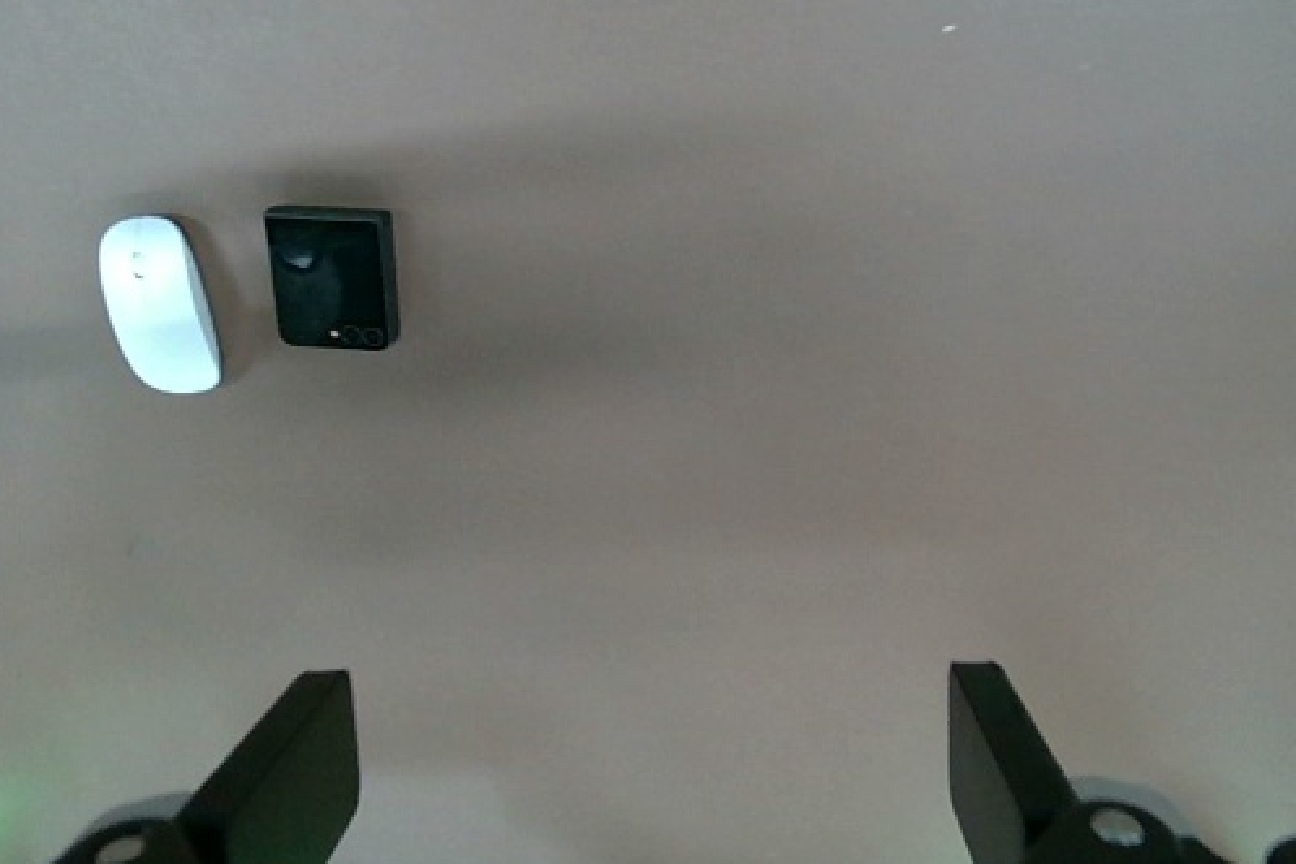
Prompt: From this vantage point, how far off is the white mouse at pixel (149, 274)?
Response: 59.6 cm

Prompt: Judging by the image, how wide do you think the white mouse at pixel (149, 274) is?
Response: 6.1 cm

Prompt: Please, the length of the white mouse at pixel (149, 274)?
Response: 10.9 cm

